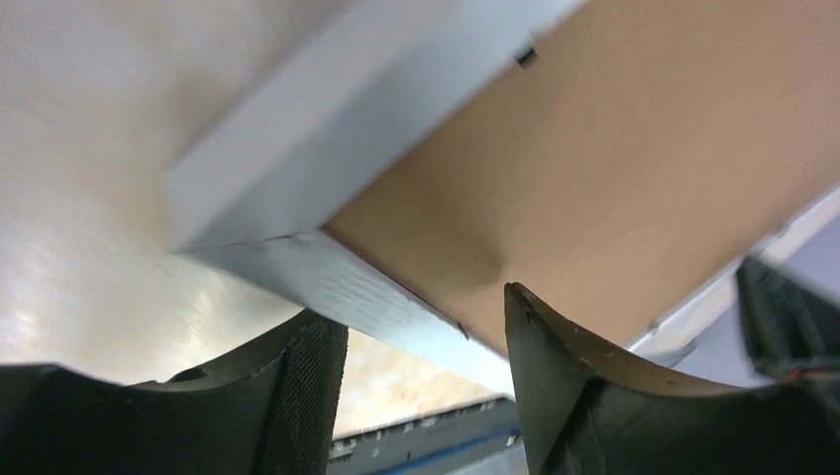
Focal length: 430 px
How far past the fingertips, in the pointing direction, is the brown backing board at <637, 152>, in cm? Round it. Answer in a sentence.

Ignoring sideways offset, the brown backing board at <637, 152> is ahead of the fingertips along the gripper's axis by 5 cm.

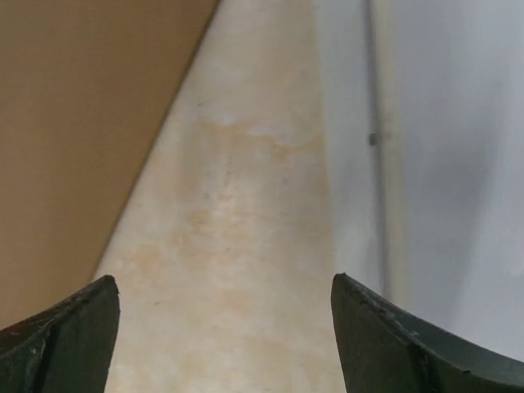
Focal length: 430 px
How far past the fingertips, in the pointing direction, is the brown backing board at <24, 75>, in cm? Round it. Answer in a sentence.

Ignoring sideways offset, the brown backing board at <24, 75> is ahead of the fingertips along the gripper's axis by 17 cm.

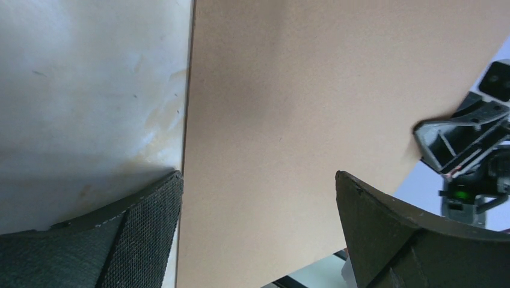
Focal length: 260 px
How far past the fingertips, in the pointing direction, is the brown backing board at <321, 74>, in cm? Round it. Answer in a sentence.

Ignoring sideways offset, the brown backing board at <321, 74> is ahead of the fingertips along the gripper's axis by 6 cm.

